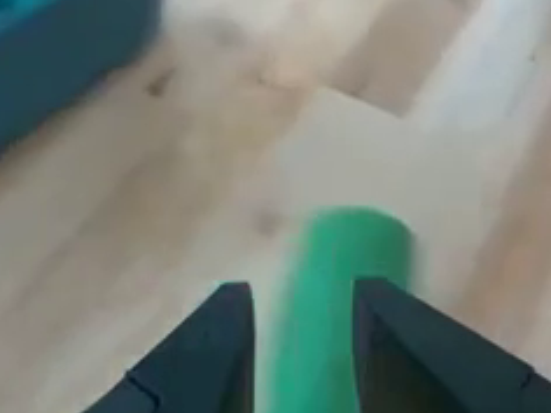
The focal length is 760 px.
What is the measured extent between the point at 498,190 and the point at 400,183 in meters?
0.043

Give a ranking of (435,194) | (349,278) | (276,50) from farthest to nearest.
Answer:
(276,50) > (435,194) > (349,278)

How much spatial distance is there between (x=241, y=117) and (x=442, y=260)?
117mm

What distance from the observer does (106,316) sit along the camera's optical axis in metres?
0.298

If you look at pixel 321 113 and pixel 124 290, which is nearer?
pixel 124 290

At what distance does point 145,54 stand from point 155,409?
345mm

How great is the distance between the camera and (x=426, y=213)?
1.087 feet

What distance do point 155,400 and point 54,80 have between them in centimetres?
29.6

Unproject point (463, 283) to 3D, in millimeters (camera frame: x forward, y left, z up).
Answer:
(311, -75, -31)

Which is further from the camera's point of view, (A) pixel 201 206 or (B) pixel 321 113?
(B) pixel 321 113

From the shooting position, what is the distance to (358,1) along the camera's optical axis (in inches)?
16.57

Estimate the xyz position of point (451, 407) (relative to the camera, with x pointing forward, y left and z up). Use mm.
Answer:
(70, -16, -18)

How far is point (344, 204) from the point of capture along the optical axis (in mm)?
334

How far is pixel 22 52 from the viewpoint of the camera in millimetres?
305

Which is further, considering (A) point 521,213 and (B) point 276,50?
(B) point 276,50

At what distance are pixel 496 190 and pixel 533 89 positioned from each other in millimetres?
70

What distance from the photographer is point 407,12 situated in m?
0.414

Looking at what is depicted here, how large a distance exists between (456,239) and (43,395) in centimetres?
17.7

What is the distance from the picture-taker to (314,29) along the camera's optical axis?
40.5 centimetres

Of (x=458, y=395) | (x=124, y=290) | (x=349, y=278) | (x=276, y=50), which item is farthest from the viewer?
(x=276, y=50)

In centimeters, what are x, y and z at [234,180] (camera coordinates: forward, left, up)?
(34.0, 1.9, 1.2)

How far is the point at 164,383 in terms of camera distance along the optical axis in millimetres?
71

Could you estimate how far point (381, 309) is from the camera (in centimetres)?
9.2
